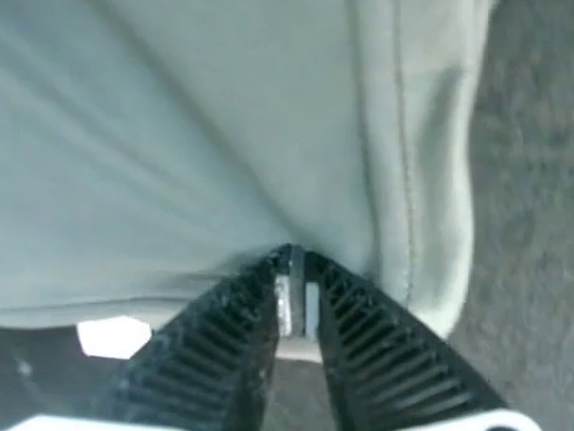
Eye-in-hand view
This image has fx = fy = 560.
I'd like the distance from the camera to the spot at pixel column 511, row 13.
about 107 mm
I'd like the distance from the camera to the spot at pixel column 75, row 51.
about 118 mm
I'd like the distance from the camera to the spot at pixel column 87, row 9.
about 115 mm
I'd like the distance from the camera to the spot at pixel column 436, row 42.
about 108 mm
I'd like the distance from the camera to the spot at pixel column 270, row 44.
about 113 mm
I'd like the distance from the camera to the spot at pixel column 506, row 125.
about 117 mm
